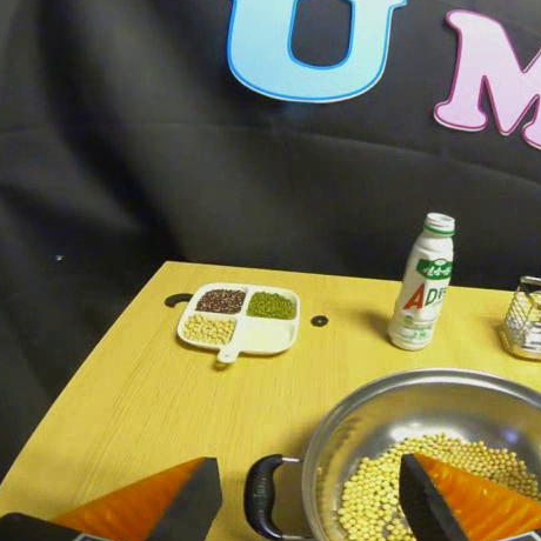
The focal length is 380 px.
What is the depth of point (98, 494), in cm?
24.2
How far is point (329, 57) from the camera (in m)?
0.541
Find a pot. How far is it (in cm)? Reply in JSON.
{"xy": [469, 405], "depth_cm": 34.7}
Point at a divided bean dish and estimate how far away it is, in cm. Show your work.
Pixel: (240, 320)
Edge pixels: (178, 322), (299, 322)
Size in pixels = 299 - 178 = 121 px
True size ≈ 16.6 cm
Depth = focal length × true size / size in pixels = 380 × 16.6 / 121 = 52.1 cm
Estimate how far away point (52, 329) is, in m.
0.658
